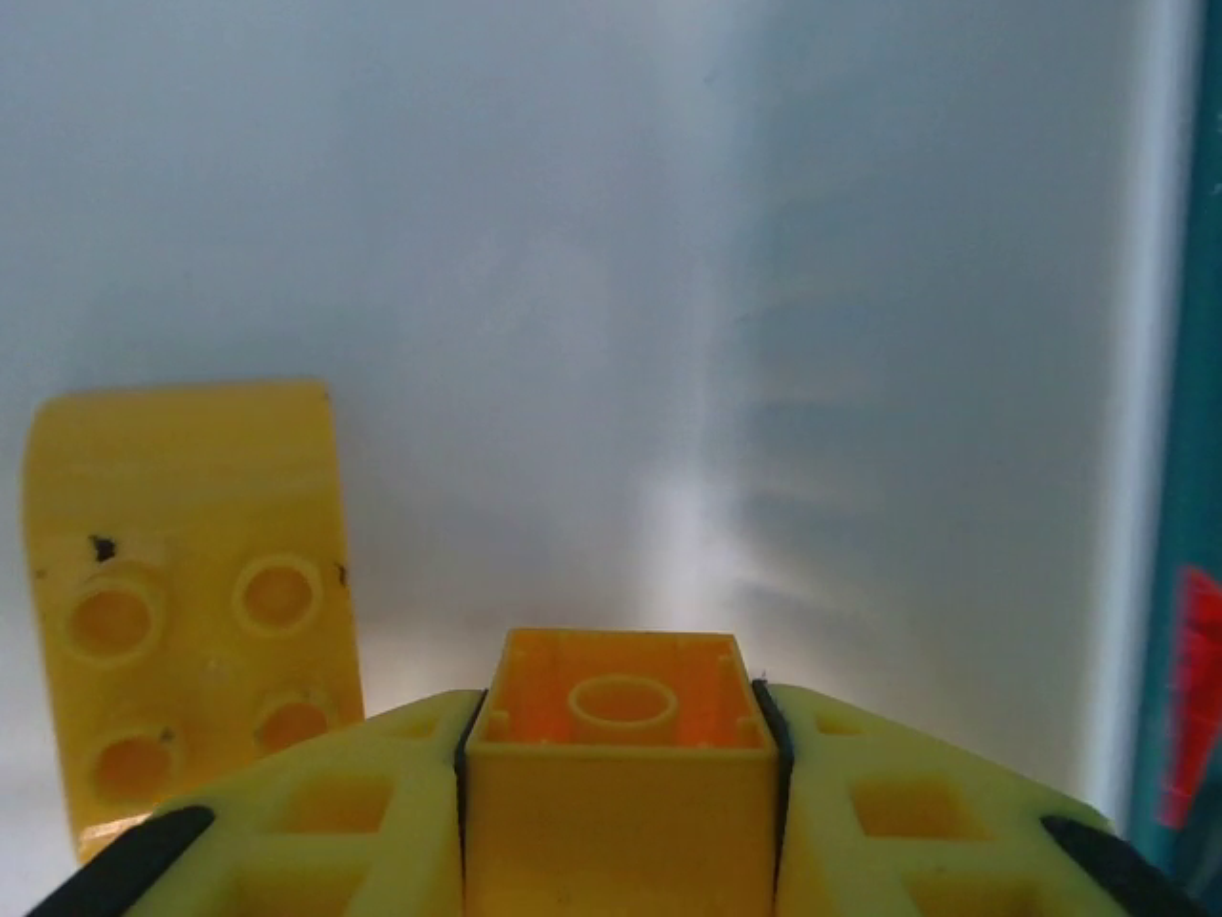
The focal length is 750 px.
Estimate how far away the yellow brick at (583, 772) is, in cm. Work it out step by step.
Real size ≈ 2.9 cm
Edge pixels: (466, 772), (778, 772)
Size in the image = 778 - 466 = 312 px
Depth = focal length · real size / size in the image = 750 · 2.9 / 312 = 7.0 cm
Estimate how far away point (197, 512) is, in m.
0.08
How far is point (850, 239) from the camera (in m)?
0.11
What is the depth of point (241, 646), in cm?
8.5
